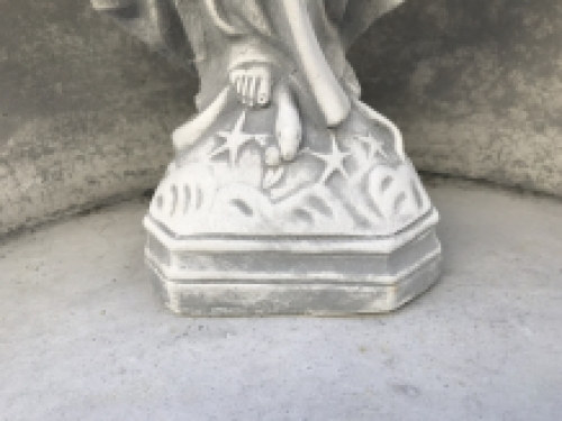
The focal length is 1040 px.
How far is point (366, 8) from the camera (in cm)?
65.8
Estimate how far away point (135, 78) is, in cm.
80.8
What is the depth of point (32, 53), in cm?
76.6
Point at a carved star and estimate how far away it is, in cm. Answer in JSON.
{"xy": [236, 139], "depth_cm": 61.7}
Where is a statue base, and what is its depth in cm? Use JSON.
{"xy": [293, 273], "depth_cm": 60.4}
